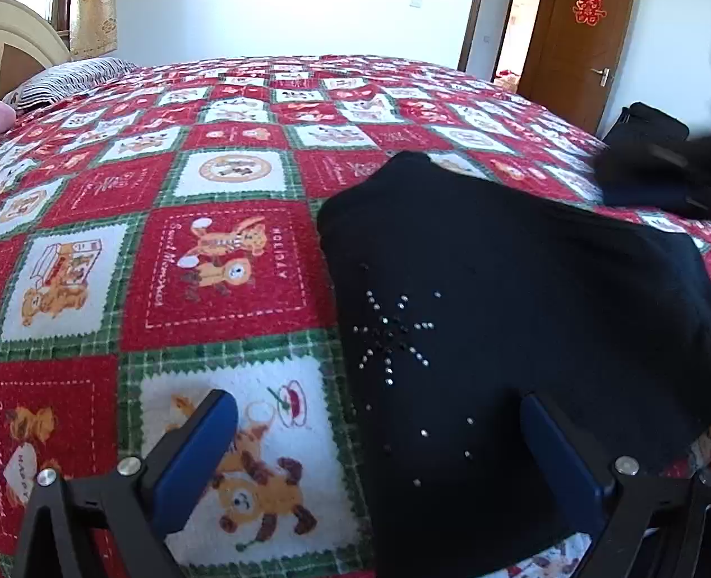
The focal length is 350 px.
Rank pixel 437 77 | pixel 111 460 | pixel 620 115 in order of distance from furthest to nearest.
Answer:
pixel 620 115 > pixel 437 77 > pixel 111 460

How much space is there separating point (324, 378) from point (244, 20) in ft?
7.913

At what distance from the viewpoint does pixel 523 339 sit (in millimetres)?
119

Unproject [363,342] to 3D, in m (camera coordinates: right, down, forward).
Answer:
(0.003, 0.018, 0.116)

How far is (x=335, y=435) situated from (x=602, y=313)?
0.435ft

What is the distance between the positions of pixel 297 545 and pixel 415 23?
268.5 cm

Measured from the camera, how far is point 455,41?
2.005m

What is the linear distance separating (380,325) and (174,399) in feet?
0.266

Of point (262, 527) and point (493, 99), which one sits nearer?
point (262, 527)

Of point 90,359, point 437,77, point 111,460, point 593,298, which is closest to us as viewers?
point 111,460

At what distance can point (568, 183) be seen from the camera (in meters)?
0.311

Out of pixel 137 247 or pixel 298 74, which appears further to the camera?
pixel 298 74

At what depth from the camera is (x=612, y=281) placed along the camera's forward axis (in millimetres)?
143

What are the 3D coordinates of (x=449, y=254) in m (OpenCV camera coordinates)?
(0.039, -0.014, 0.137)

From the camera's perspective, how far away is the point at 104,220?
165 millimetres

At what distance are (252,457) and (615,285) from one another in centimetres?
18.4

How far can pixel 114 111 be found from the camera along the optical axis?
39.3 centimetres

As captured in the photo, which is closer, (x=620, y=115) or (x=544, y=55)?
(x=620, y=115)

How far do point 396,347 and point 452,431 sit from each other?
0.111 ft

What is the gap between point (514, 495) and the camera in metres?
0.085

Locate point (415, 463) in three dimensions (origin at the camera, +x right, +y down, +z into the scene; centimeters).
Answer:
(1.7, 5.2, 9.1)

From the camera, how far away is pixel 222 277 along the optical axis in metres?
0.148

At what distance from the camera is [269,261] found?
16.0cm
